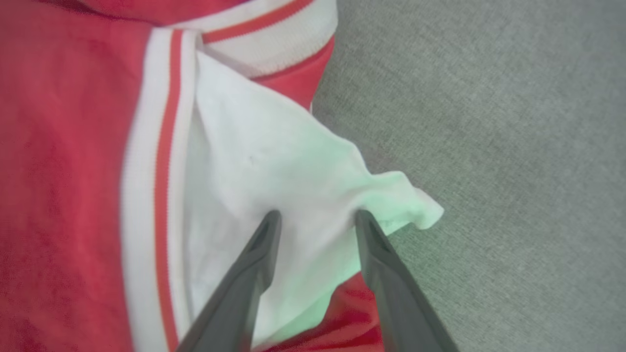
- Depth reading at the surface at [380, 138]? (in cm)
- 13.2 cm
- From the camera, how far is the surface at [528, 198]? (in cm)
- 13.9 cm
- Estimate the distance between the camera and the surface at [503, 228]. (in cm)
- 14.1 cm
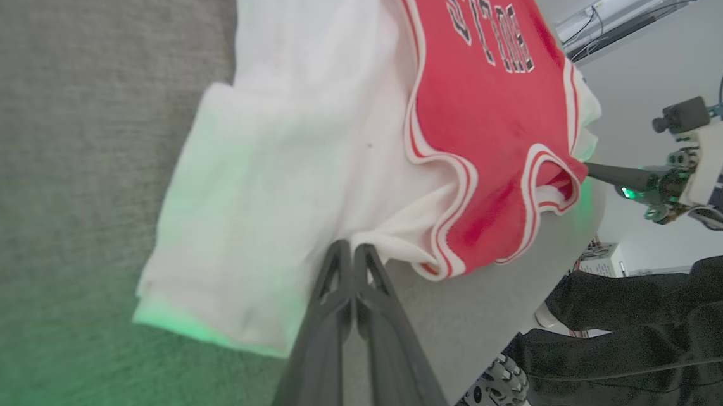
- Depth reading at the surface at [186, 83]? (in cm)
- 8.8 cm
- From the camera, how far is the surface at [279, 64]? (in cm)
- 9.3 cm
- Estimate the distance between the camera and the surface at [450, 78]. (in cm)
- 15.9 cm
